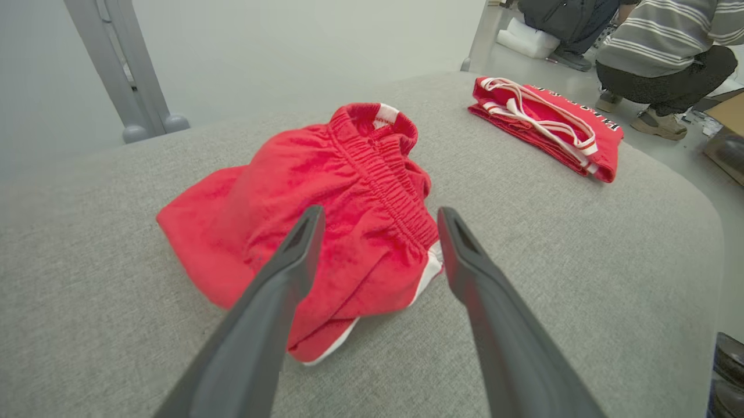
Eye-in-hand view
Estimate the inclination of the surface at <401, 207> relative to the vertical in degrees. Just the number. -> 57
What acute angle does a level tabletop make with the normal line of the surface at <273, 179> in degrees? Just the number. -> 76
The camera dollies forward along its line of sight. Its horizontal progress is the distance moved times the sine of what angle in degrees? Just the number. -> 45
